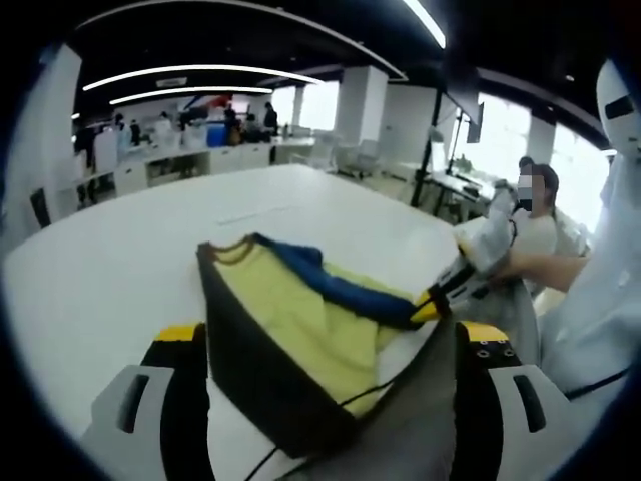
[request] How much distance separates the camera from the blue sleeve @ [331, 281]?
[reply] 0.372 m
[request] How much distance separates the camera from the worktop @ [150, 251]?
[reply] 0.401 m
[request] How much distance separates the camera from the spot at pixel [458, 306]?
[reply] 0.248 m
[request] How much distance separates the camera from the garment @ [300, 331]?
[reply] 0.296 m
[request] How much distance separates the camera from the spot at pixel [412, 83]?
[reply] 3.882 m
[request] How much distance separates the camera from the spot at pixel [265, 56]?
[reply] 3.448 m
